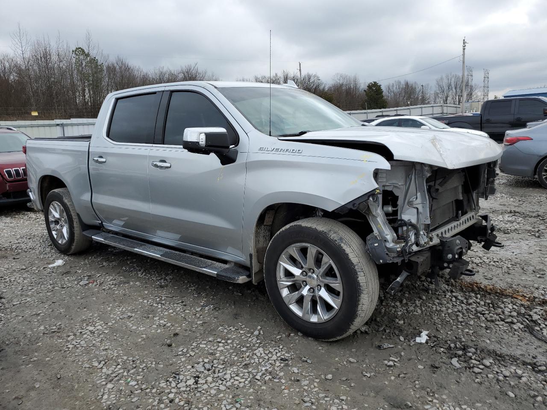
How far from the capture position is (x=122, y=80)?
40.6 metres

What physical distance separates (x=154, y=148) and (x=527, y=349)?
343 centimetres

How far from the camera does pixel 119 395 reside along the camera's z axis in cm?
262

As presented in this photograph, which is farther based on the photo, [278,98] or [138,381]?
[278,98]

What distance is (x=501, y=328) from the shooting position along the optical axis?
10.5ft

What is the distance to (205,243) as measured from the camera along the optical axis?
12.3 feet

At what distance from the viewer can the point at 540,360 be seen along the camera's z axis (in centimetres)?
278

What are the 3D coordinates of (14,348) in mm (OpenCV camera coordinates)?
(-1964, 1092, 3238)

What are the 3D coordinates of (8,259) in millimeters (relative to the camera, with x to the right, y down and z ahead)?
(-3402, 694, 5473)

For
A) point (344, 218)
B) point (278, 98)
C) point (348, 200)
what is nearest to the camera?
point (348, 200)

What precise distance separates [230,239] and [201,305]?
2.51 ft

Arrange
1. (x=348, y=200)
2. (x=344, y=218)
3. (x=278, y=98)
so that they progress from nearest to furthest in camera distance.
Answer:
(x=348, y=200)
(x=344, y=218)
(x=278, y=98)

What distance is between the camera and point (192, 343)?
320 centimetres

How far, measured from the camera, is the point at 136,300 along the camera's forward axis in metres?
4.00

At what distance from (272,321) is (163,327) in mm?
883

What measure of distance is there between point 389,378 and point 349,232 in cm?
96

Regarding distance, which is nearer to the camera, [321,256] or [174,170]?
[321,256]

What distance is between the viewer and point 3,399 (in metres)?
2.64

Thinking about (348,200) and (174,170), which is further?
(174,170)

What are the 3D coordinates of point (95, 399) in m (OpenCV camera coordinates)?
(-1.08, 1.18, 2.59)

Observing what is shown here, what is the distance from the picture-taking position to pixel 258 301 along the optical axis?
152 inches

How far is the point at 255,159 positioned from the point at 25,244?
14.8ft

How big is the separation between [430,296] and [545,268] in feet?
4.77
